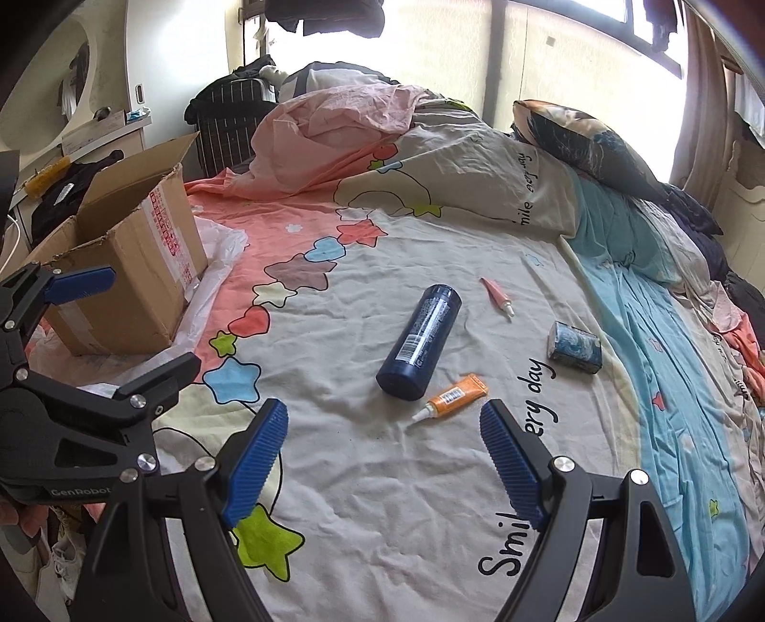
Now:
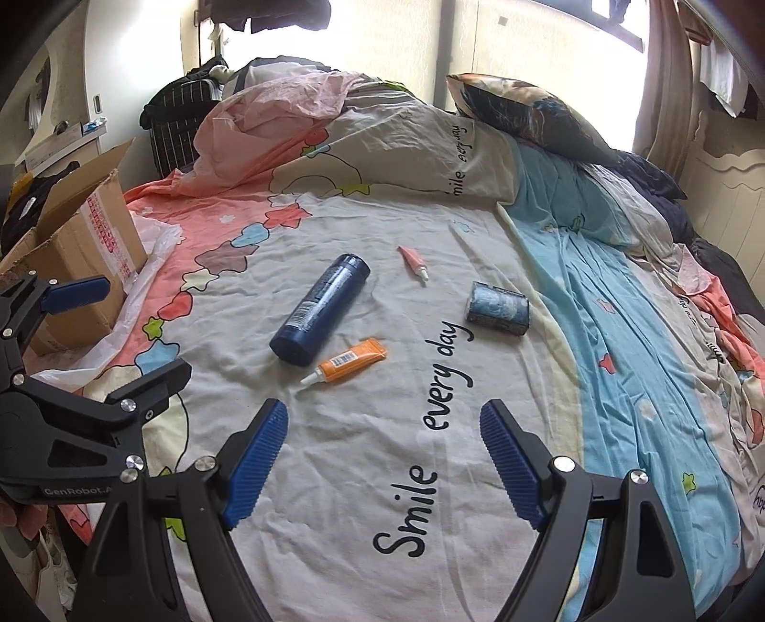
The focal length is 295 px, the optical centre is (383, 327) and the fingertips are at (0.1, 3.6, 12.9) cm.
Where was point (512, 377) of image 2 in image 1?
[587, 414]
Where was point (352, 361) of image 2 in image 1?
[460, 398]
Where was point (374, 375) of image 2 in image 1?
[477, 411]
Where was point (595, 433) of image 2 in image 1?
[650, 464]
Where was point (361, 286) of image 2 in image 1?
[454, 319]
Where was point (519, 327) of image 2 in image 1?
[593, 367]
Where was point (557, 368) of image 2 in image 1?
[622, 406]
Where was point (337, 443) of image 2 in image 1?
[447, 477]
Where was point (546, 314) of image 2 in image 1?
[612, 354]
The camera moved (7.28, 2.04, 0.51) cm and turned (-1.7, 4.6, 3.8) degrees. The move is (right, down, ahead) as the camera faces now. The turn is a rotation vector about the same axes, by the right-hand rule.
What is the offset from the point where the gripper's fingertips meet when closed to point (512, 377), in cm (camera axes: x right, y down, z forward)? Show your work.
Match in image 1: (587, 414)
Lens distortion: too large to triangulate
Estimated depth: about 24.3 cm
Right of the camera: about 11.6 cm
Down from the camera: about 4.5 cm
Offset = (right, down, depth) - fingertips = (11.6, 4.5, 24.3) - (0.1, 3.6, 12.9) = (11.5, 0.9, 11.4) cm
Between the fingers? no
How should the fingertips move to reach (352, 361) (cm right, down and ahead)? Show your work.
Match in image 1: (460, 398)
Lens distortion: small
Corrected for the turn = (460, 398) rotated by (1.7, -4.6, -3.8) degrees = (439, 383)
Parallax in x = 439 - 352 = 87 px
Pixels from centre = 439 - 383 = 56 px
Depth = (focal length * move right - pixels from centre * move ahead) / parallax = (295 * 7.28 - 56 * 0.51) / 87 = (2147.6 - 28.56) / 87 = 2119.04 / 87 = 24.4 cm
Right of the camera = (x - centre x) * depth / focal length = (352 - 383) * 24.4 / 295 = -2.6 cm
Down from the camera = (y - centre y) * depth / focal length = (361 - 327) * 24.4 / 295 = 2.8 cm
Offset = (right, down, depth) - fingertips = (-2.6, 2.8, 24.4) - (0.1, 3.6, 12.9) = (-2.7, -0.8, 11.5) cm
Between the fingers? no
